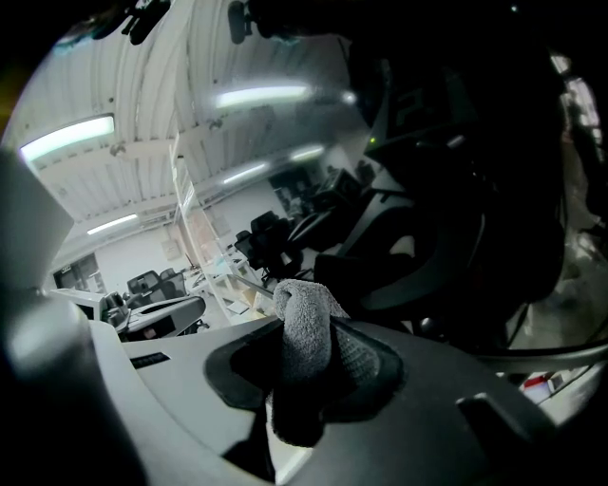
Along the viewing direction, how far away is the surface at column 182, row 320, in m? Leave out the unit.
0.153
